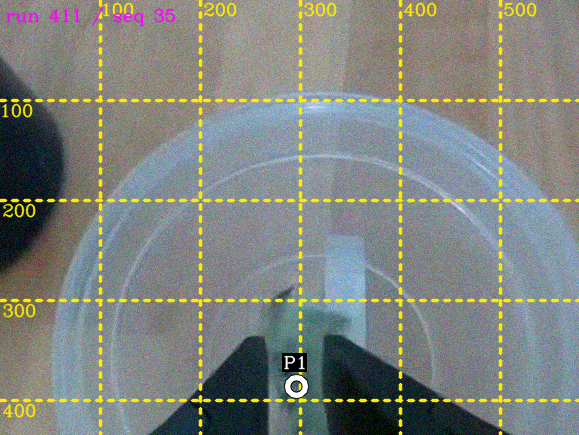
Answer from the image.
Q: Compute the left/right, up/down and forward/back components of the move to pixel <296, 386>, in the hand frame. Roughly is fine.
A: About 0 cm right, 2 cm down and 2 cm forward.
